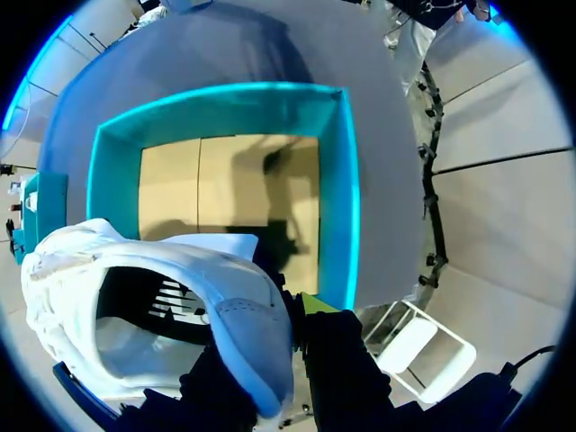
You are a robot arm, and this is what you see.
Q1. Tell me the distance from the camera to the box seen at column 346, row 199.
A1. It's about 200 mm away.

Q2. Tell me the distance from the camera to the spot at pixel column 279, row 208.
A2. It's about 317 mm away.

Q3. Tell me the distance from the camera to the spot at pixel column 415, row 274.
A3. It's about 343 mm away.

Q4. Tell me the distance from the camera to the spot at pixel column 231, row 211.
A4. It's about 313 mm away.

